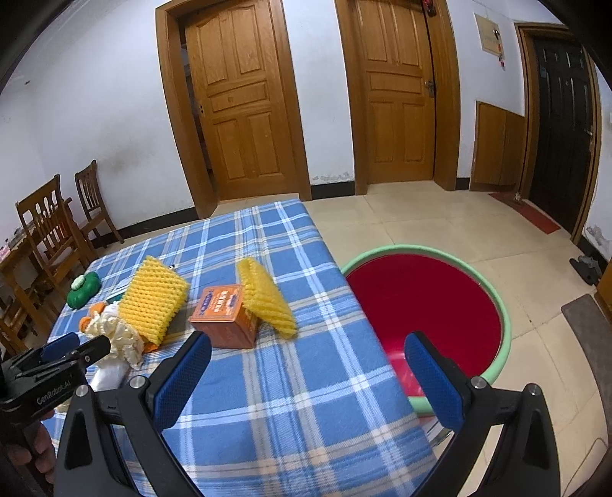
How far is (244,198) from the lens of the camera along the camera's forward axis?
2.083 m

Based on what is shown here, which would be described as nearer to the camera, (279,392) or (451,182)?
(279,392)

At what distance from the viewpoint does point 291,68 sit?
46.59 inches

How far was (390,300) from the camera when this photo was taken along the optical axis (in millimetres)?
382

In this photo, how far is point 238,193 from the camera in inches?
81.36

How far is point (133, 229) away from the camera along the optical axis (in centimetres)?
186.2

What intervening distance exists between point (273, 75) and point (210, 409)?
1.981 meters

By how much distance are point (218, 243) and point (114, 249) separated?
7.438 ft

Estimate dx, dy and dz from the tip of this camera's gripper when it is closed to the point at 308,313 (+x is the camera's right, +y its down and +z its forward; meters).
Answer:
(0.000, 0.012, 0.105)

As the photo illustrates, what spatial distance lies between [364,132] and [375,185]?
1.768ft

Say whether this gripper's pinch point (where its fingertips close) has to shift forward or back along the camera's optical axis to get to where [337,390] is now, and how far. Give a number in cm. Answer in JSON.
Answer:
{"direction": "forward", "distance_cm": 3.6}

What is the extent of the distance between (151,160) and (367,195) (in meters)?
1.835

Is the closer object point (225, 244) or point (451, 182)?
point (225, 244)

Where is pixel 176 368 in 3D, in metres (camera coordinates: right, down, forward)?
(-0.051, 0.040, 0.075)

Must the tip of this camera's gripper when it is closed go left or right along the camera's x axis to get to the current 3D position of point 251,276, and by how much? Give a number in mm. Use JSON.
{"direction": "left", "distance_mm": 53}

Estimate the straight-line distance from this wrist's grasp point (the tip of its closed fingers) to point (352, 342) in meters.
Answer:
0.087

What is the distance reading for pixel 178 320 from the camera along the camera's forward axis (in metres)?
0.247

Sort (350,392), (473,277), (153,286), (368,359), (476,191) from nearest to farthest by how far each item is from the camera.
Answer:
(350,392) → (368,359) → (153,286) → (473,277) → (476,191)

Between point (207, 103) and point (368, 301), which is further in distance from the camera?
point (207, 103)

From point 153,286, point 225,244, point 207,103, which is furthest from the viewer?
point 207,103

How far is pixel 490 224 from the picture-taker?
129.8 cm

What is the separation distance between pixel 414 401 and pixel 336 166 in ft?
5.782

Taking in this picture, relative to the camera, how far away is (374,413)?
14.4cm

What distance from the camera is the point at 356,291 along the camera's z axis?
0.351 meters

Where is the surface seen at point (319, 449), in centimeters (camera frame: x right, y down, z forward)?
(0.9, 13.0, 12.9)

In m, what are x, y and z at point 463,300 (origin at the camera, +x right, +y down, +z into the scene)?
(0.237, 0.053, 0.297)

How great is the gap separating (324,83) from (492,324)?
170.0 cm
